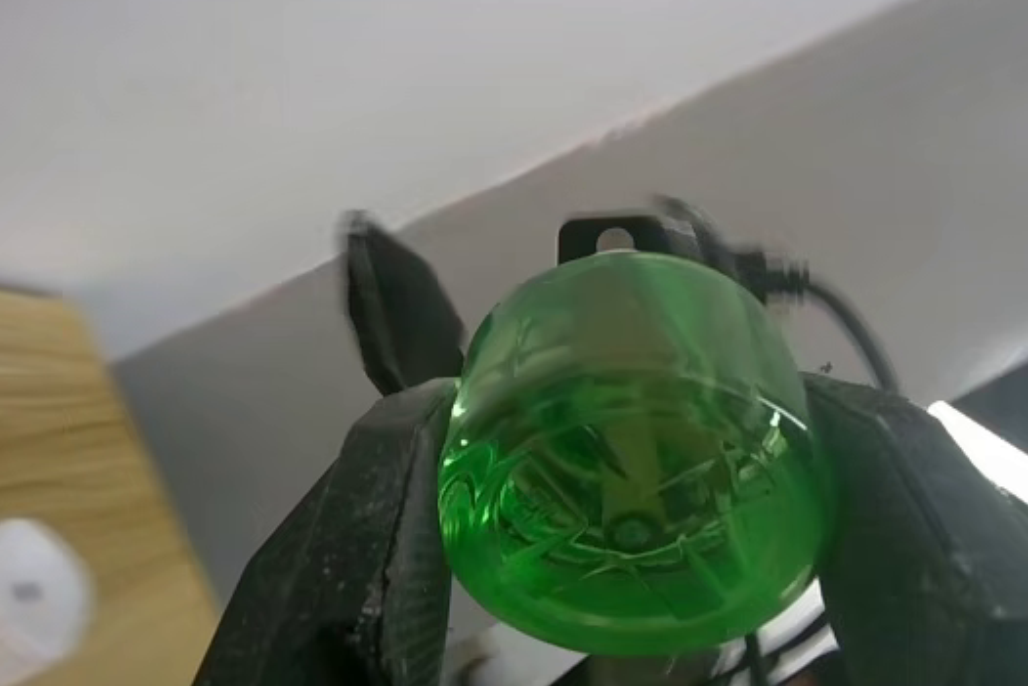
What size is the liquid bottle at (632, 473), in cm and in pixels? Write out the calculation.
Actual size ≈ 5.1 cm
Edges: (632, 249), (632, 655)
Size in the image = 655 - 249 = 406 px
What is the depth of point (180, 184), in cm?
45.3
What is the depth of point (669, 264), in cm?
10.3
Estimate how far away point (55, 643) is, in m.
0.298
